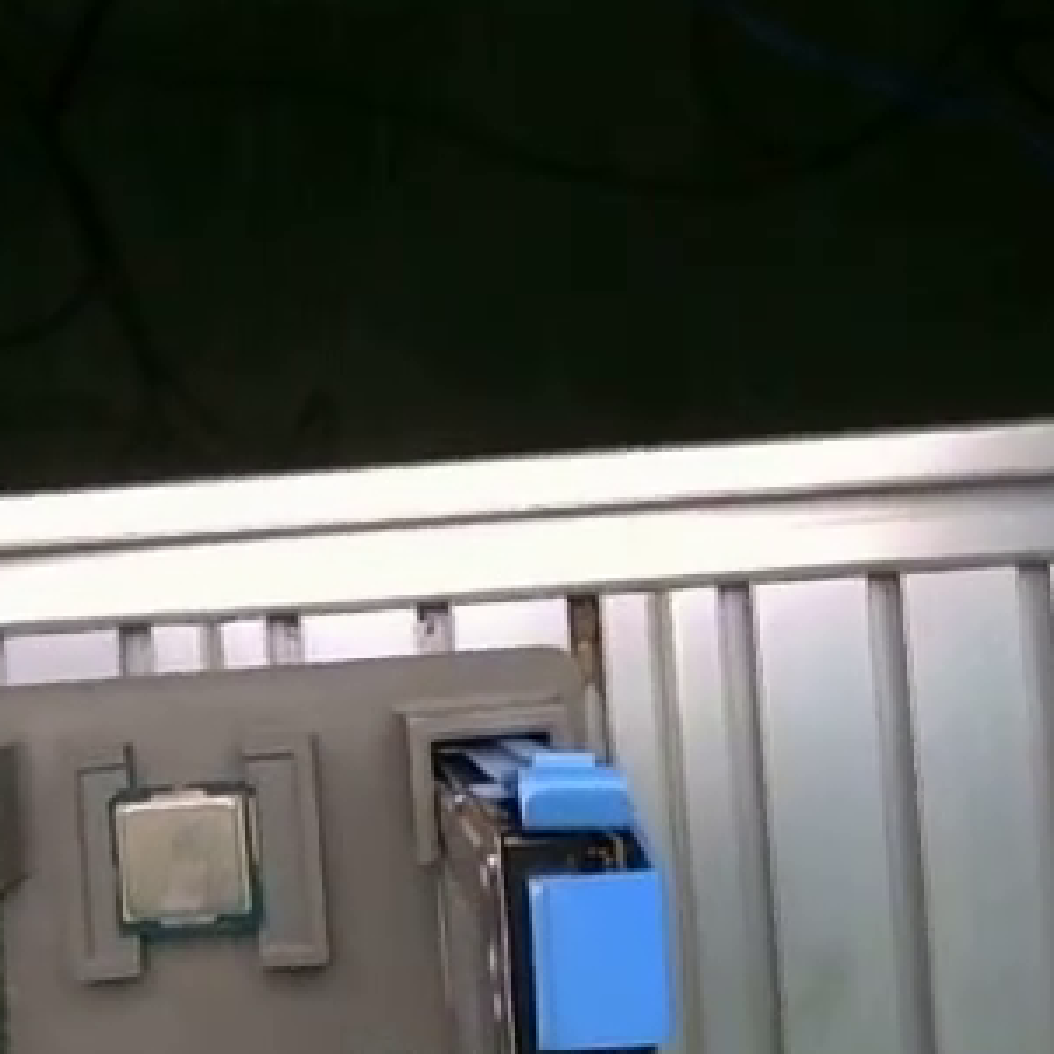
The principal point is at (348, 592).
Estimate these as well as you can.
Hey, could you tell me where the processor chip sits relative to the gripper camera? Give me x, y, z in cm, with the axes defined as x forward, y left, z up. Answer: (34.8, 4.2, -6.2)
